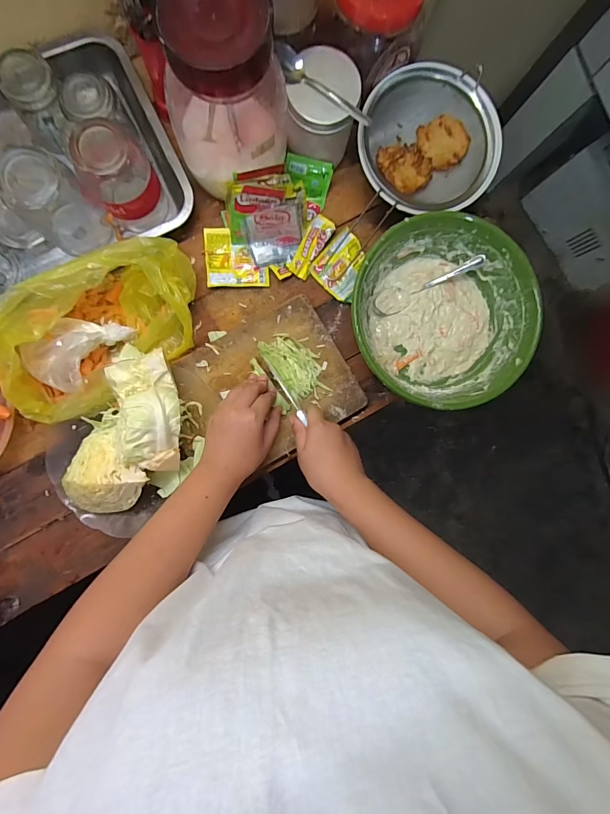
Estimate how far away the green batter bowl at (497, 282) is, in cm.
51.7
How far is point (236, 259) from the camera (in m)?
0.524
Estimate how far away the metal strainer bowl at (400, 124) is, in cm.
51.7
